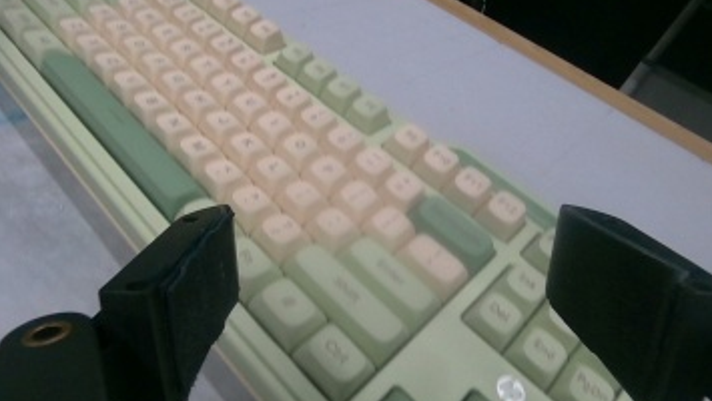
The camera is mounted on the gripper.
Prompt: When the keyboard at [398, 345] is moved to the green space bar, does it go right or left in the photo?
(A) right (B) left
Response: B

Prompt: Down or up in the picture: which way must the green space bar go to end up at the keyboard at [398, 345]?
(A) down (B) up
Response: A

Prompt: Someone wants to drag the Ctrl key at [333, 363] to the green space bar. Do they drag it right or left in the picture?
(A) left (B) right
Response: A

